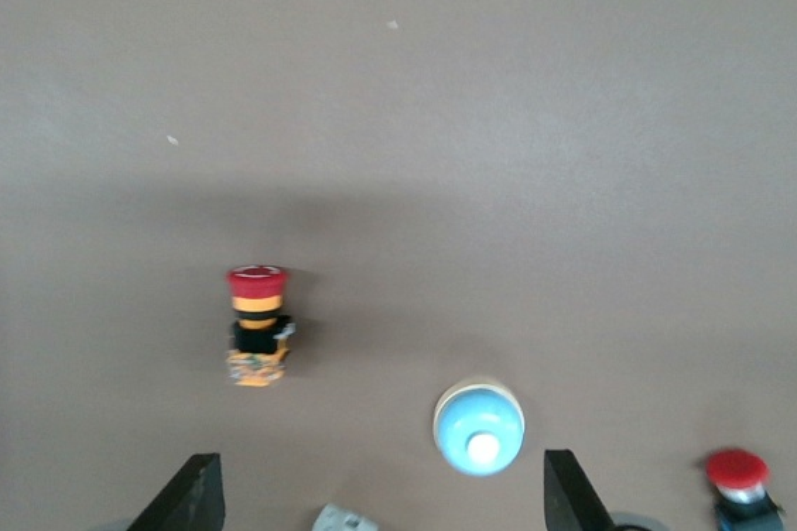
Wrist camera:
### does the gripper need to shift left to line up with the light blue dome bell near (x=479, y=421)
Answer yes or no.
No.

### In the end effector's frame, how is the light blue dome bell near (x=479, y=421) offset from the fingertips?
Right: 0.054 m / down: 0.070 m / forward: 0.195 m.

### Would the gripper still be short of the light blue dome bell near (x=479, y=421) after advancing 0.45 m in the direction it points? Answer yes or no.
No.

